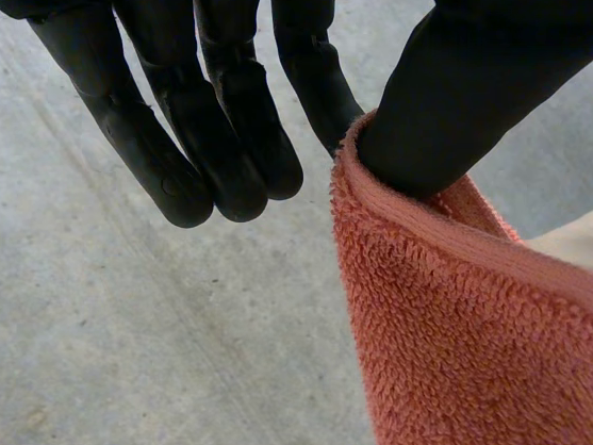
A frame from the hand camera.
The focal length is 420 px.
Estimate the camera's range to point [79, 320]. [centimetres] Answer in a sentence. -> Point [79, 320] lies at roughly 63.4 centimetres from the camera.
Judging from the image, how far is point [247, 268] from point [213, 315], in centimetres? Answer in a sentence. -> Measured point to point, point [247, 268] and point [213, 315] are 10.6 centimetres apart.
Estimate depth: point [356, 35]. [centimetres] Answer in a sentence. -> The photo places point [356, 35] at a depth of 109.4 centimetres.
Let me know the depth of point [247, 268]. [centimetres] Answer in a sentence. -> Point [247, 268] is at a depth of 77.0 centimetres.
